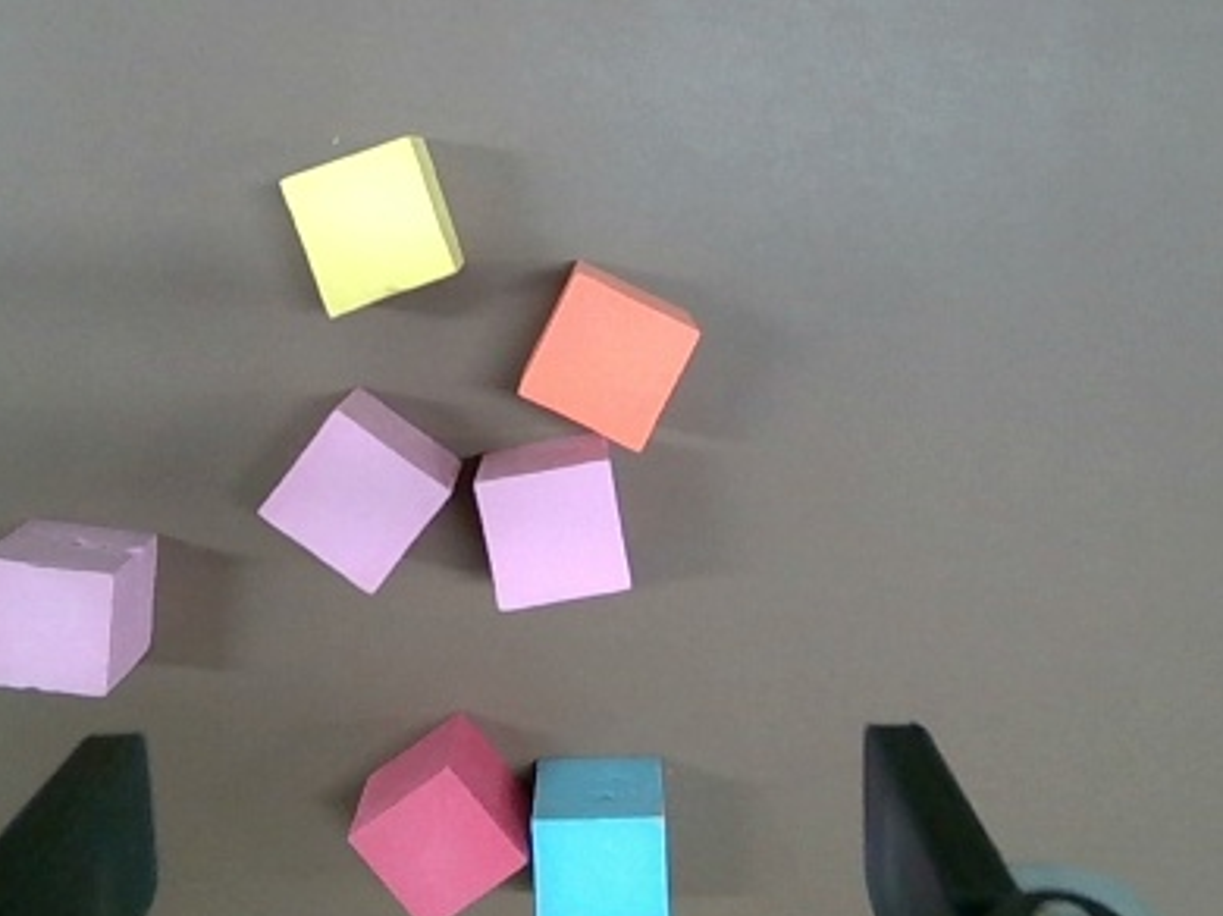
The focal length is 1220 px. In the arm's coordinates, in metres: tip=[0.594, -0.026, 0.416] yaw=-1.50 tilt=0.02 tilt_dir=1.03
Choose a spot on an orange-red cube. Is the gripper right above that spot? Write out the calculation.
Orange-red cube: pixel (606, 362)
Where the gripper would land: (572, 355)
Gap right in the picture: about 0.015 m
Gap up in the picture: about -0.003 m
Picture right, in the arm's axes = (cos(yaw), sin(yaw)) = (cos(-1.50), sin(-1.50)) = (0.071, -0.997)
Picture up, in the arm's axes = (-sin(yaw), cos(yaw)) = (0.997, 0.071)
Move = gap right * picture right + gap up * picture up = 0.015 * (0.071, -0.997) + (-0.003) * (0.997, 0.071) = (-0.002, -0.015) m
Goal = tip + move = (0.594, -0.026) + (-0.002, -0.015) = (0.592, -0.041) m
Length of the move = sqrt((-0.002)^2 + (-0.015)^2) = 0.015 m
Lined up (within 0.02 m)? 0.015 < 0.02, so yes
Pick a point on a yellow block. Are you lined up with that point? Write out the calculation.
Yellow block: pixel (371, 218)
Where the gripper would land: (572, 355)
Gap right in the picture: about -0.084 m
Gap up in the picture: about 0.060 m
Picture right, in the arm's axes = (cos(yaw), sin(yaw)) = (cos(-1.50), sin(-1.50)) = (0.071, -0.997)
Picture up, in the arm's axes = (-sin(yaw), cos(yaw)) = (0.997, 0.071)
Move = gap right * picture right + gap up * picture up = -0.084 * (0.071, -0.997) + 0.060 * (0.997, 0.071) = (0.054, 0.088) m
Goal = tip + move = (0.594, -0.026) + (0.054, 0.088) = (0.648, 0.062) m
Length of the move = sqrt(0.054^2 + 0.088^2) = 0.103 m
Lined up (within 0.02 m)? 0.103 >= 0.02, so no
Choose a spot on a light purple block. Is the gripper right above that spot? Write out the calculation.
Light purple block: pixel (371, 478)
Where the gripper would land: (572, 355)
Gap right in the picture: about -0.088 m
Gap up in the picture: about -0.053 m
Picture right, in the arm's axes = (cos(yaw), sin(yaw)) = (cos(-1.50), sin(-1.50)) = (0.071, -0.997)
Picture up, in the arm's axes = (-sin(yaw), cos(yaw)) = (0.997, 0.071)
Move = gap right * picture right + gap up * picture up = -0.088 * (0.071, -0.997) + (-0.053) * (0.997, 0.071) = (-0.059, 0.084) m
Goal = tip + move = (0.594, -0.026) + (-0.059, 0.084) = (0.535, 0.058) m
Length of the move = sqrt((-0.059)^2 + 0.084^2) = 0.103 m
Lined up (within 0.02 m)? 0.103 >= 0.02, so no
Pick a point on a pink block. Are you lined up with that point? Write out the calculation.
Pink block: pixel (64, 588)
Where the gripper would land: (572, 355)
Gap right in the picture: about -0.225 m
Gap up in the picture: about -0.101 m
Picture right, in the arm's axes = (cos(yaw), sin(yaw)) = (cos(-1.50), sin(-1.50)) = (0.071, -0.997)
Picture up, in the arm's axes = (-sin(yaw), cos(yaw)) = (0.997, 0.071)
Move = gap right * picture right + gap up * picture up = -0.225 * (0.071, -0.997) + (-0.101) * (0.997, 0.071) = (-0.117, 0.217) m
Goal = tip + move = (0.594, -0.026) + (-0.117, 0.217) = (0.477, 0.191) m
Length of the move = sqrt((-0.117)^2 + 0.217^2) = 0.247 m
Lined up (within 0.02 m)? 0.247 >= 0.02, so no
